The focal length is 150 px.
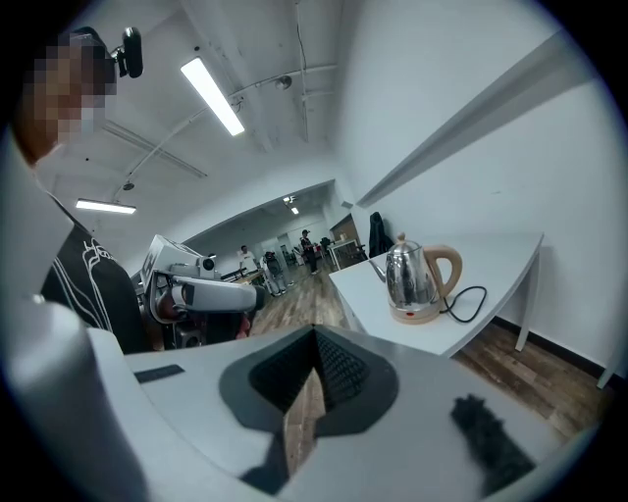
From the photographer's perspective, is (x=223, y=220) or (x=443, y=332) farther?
(x=223, y=220)

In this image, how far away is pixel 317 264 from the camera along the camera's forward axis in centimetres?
557.2

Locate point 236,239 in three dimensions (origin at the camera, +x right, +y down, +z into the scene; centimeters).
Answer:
(-291.6, -39.6, 509.5)

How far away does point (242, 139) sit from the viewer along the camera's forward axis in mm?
2414

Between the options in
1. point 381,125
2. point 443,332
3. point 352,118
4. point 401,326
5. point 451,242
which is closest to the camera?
point 443,332

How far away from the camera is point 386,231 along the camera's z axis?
2.333 meters

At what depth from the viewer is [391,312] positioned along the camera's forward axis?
0.412m

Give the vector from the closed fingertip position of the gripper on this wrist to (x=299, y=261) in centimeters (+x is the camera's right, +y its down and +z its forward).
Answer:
(-57.8, 33.9, 519.4)

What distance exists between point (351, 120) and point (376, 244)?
1792 mm

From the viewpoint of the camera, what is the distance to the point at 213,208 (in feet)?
9.514

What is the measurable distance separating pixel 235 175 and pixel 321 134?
6.815 ft

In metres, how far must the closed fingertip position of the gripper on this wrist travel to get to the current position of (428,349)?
0.325

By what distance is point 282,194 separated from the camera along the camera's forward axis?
9.517 ft

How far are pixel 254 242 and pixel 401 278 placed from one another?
17.647 ft

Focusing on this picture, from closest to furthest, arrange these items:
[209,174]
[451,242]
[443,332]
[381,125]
[443,332] → [451,242] → [381,125] → [209,174]

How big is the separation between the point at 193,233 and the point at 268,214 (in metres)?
2.640

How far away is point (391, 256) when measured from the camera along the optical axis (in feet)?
1.263

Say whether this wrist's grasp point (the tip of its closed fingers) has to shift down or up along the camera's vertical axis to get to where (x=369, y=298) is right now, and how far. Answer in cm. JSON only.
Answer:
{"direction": "down", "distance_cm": 14.9}

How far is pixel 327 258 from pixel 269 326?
3631 millimetres

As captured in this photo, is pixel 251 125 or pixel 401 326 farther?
pixel 251 125

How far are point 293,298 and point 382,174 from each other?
121.01 inches

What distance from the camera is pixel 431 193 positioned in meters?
1.139

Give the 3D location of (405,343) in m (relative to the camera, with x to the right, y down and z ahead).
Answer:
(0.213, 0.222, 0.287)

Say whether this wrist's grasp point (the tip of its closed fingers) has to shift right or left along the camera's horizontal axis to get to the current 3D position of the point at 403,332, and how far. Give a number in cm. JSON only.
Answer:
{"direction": "right", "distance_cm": 23.5}

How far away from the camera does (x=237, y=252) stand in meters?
5.097

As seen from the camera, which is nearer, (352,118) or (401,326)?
(401,326)

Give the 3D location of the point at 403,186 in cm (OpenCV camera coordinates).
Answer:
(101.4, -73.7, 149.5)
